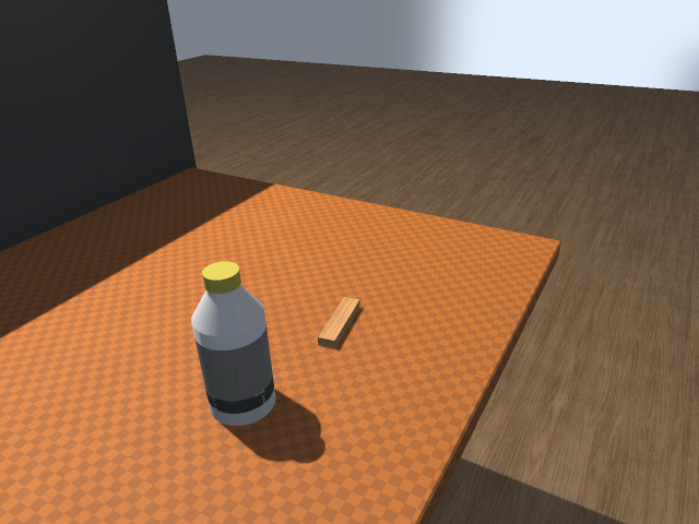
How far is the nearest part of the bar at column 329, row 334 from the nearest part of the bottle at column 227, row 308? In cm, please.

8 cm

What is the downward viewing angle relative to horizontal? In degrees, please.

30 deg

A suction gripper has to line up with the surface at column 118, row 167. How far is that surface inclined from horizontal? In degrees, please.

90 deg

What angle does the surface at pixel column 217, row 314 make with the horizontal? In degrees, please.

58 deg

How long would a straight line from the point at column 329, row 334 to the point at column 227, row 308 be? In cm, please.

17 cm

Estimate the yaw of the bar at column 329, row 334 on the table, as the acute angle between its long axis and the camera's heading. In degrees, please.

21 deg

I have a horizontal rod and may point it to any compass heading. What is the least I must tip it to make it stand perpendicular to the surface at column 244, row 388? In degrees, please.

0 deg

